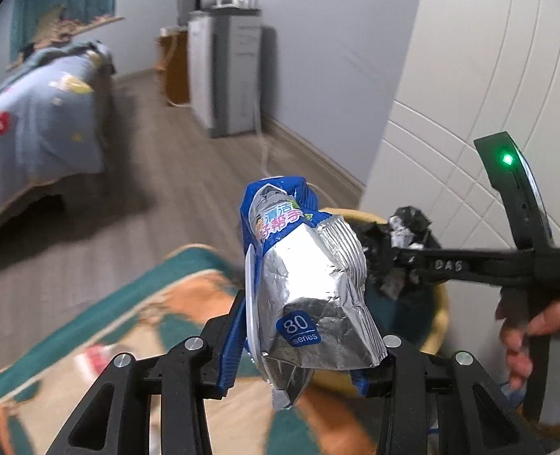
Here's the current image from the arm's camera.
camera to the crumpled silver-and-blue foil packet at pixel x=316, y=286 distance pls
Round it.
7 centimetres

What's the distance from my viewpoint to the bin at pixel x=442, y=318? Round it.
25 centimetres

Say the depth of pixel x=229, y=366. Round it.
7 centimetres

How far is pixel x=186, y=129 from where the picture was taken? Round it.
115 centimetres

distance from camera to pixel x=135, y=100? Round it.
157 centimetres

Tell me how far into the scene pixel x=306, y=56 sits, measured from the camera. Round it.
75 centimetres

